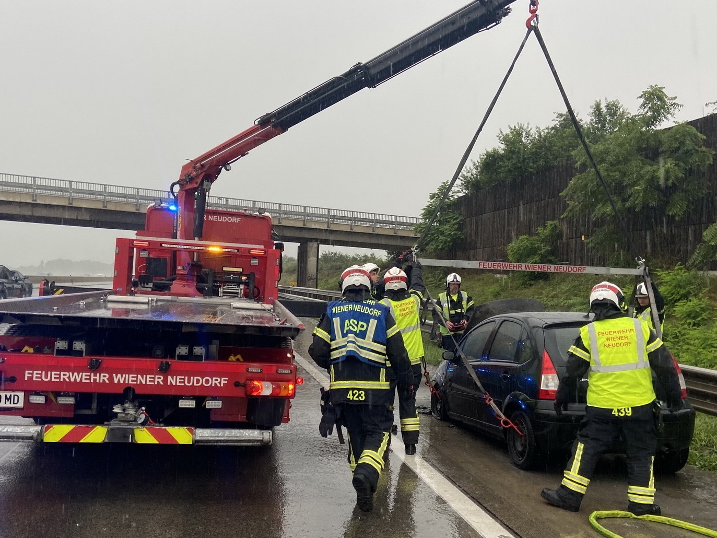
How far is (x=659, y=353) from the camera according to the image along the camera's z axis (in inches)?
203

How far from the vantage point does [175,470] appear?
600 cm

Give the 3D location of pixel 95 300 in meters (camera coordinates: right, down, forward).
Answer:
(-2.81, 0.33, 7.84)

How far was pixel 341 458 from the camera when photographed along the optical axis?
262 inches

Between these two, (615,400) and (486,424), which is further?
(486,424)

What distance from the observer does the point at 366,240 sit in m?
47.0

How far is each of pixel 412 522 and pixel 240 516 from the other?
3.73 feet

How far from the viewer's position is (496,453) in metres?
6.94

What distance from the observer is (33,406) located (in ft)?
17.6

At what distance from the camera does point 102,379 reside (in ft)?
17.2

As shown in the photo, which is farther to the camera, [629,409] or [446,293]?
[446,293]

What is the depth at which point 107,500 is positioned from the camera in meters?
5.13

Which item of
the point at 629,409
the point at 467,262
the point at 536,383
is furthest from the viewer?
the point at 467,262

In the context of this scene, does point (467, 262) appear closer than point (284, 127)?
Yes

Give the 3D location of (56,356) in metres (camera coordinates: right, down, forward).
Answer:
(-2.19, 0.63, 5.31)

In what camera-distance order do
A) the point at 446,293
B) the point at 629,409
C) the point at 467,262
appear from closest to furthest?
the point at 629,409 < the point at 467,262 < the point at 446,293

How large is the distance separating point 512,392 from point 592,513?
1.59 m

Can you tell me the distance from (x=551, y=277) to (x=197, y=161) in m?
13.1

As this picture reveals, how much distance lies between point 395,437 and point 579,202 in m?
12.8

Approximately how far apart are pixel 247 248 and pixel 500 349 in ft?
14.9

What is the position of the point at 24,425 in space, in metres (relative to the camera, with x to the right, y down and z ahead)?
(-2.34, 1.09, 5.13)

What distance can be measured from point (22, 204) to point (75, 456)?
3732cm

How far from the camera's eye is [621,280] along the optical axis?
17644 mm
